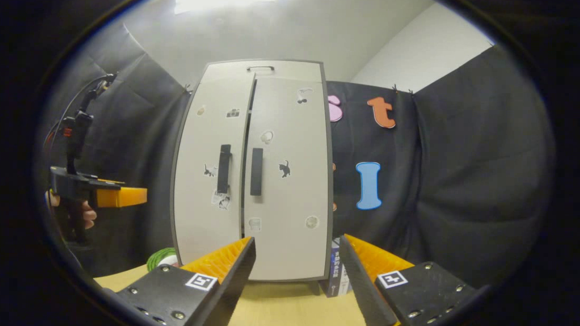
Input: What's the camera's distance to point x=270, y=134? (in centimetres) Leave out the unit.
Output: 52.2
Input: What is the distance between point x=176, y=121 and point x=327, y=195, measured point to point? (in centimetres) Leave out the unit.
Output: 99.2
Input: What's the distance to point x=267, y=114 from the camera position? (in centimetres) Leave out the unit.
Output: 54.0
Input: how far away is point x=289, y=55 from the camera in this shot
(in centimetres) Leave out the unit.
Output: 177.7
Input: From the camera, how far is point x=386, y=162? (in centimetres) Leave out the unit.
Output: 91.7
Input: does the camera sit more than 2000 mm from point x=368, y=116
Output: nope
